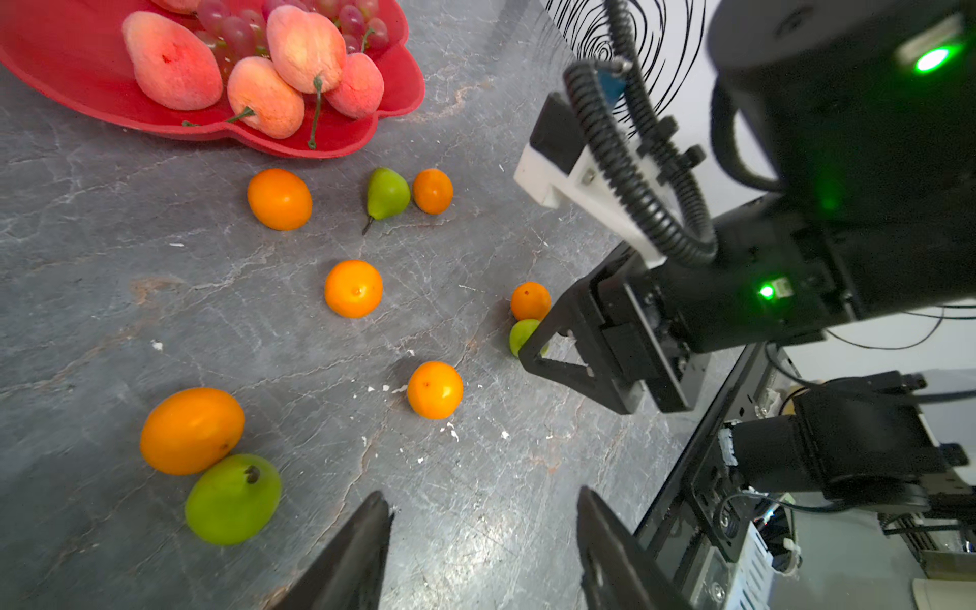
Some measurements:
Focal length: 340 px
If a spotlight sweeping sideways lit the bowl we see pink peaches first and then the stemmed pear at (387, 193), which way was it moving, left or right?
Right.

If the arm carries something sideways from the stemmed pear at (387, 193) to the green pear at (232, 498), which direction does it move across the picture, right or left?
Left.

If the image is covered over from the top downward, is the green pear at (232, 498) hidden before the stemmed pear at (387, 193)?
No.

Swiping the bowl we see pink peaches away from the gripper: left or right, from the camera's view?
Left.

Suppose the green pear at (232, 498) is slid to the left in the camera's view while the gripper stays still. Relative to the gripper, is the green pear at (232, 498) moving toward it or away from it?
Away from it.

